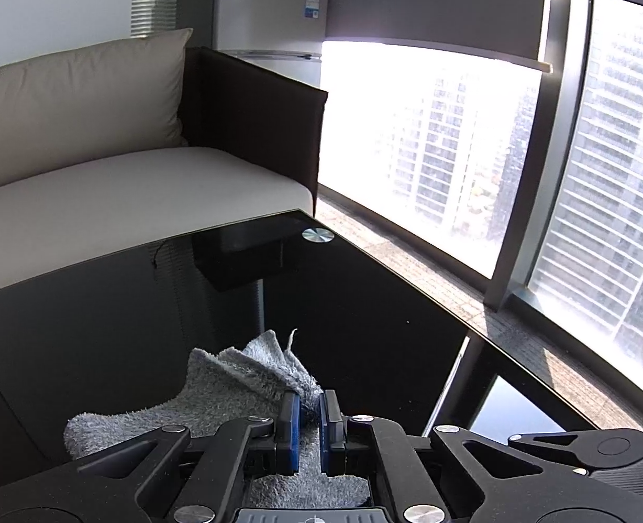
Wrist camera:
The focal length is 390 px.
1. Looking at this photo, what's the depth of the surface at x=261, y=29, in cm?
123.4 cm
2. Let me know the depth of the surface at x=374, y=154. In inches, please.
58.7 in
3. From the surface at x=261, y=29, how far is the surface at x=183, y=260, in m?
1.191 m
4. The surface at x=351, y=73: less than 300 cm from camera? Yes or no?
yes
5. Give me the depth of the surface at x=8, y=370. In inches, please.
9.3 in
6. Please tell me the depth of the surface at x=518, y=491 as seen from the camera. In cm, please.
5.9 cm
